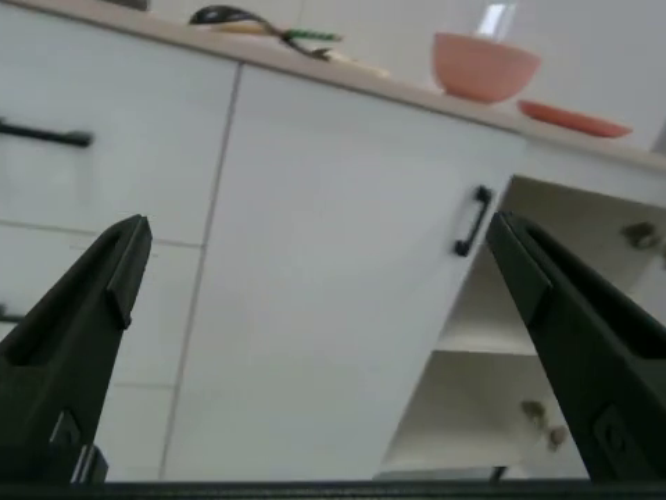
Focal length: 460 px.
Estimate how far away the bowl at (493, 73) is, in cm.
60.7
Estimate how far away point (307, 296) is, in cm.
62.9
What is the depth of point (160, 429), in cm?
67.4
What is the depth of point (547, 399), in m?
0.932
